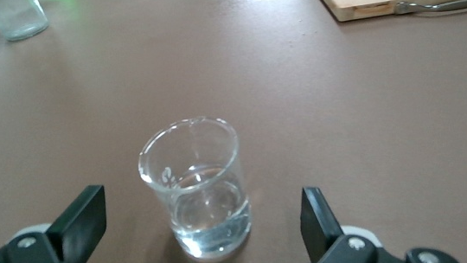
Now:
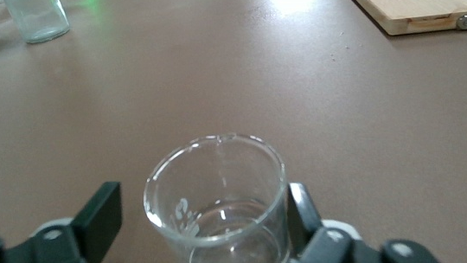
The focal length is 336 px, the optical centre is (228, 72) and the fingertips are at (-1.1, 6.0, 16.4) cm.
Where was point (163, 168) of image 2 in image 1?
[150, 145]
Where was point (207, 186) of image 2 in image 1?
[184, 157]
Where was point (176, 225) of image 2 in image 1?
[163, 185]
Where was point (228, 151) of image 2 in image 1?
[199, 130]
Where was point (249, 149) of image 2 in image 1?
[214, 127]
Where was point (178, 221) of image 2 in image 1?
[164, 184]
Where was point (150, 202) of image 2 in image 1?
[143, 168]
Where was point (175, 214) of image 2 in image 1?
[162, 178]
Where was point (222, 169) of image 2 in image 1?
[195, 144]
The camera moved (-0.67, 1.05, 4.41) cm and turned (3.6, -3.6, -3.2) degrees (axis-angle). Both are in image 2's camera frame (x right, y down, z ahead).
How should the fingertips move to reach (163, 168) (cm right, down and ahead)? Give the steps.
Same point in image 1: (150, 145)
Lens distortion: small
Corrected for the turn = (150, 145) rotated by (-3.6, 3.6, 3.2) degrees = (166, 162)
Disparity in y = 162 - 168 = -6 px, too small to triangulate
Estimated depth ≈ 16.0 cm
Right of the camera = (x - centre x) × depth / focal length = (163 - 228) × 16.0 / 336 = -3.1 cm
Down from the camera = (y - centre y) × depth / focal length = (168 - 72) × 16.0 / 336 = 4.6 cm
Offset = (right, down, depth) - fingertips = (-3.1, 4.6, 16.0) - (-1.1, 6.0, 16.4) = (-2.0, -1.4, -0.4) cm
Is that point where the fingertips would close? maybe
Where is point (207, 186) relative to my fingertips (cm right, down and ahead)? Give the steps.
Same point in image 1: (184, 157)
Lens distortion: small
Corrected for the turn = (184, 157) rotated by (-3.6, 3.6, 3.2) degrees = (199, 177)
Disparity in y = 177 - 186 = -9 px, too small to triangulate
Estimated depth ≈ 17.5 cm
Right of the camera = (x - centre x) × depth / focal length = (207 - 228) × 17.5 / 336 = -1.1 cm
Down from the camera = (y - centre y) × depth / focal length = (186 - 72) × 17.5 / 336 = 5.9 cm
Offset = (right, down, depth) - fingertips = (-1.1, 5.9, 17.5) - (-1.1, 6.0, 16.4) = (0.0, -0.1, 1.1) cm
Is that point where the fingertips would close? maybe
